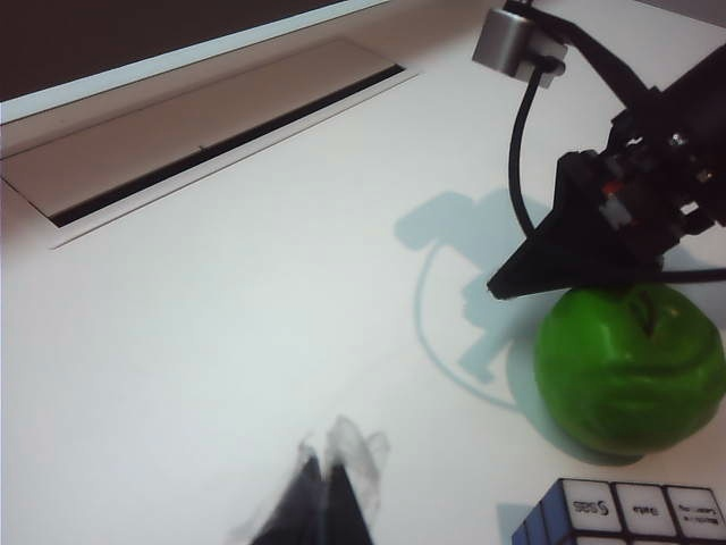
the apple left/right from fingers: 112 mm right.
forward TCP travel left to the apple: 100 mm.
